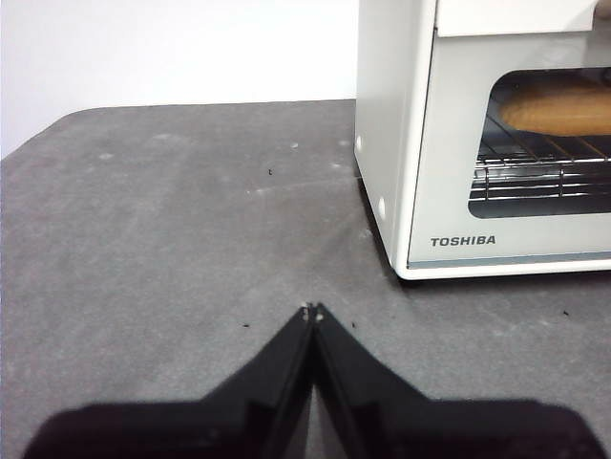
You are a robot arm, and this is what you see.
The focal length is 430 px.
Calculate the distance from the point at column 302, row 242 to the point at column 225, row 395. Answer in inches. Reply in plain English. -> The Euclidean distance from the point at column 302, row 242 to the point at column 225, row 395 measures 11.3 inches.
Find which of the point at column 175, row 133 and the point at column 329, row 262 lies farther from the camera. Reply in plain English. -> Checking the point at column 175, row 133 against the point at column 329, row 262, the farther from the camera turns out to be the point at column 175, row 133.
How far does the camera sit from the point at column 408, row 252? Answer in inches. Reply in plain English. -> From the lens, the point at column 408, row 252 is about 11.0 inches away.
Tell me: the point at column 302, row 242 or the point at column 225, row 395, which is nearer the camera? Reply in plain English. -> Of the point at column 302, row 242 and the point at column 225, row 395, the lower depth value goes to the point at column 225, row 395.
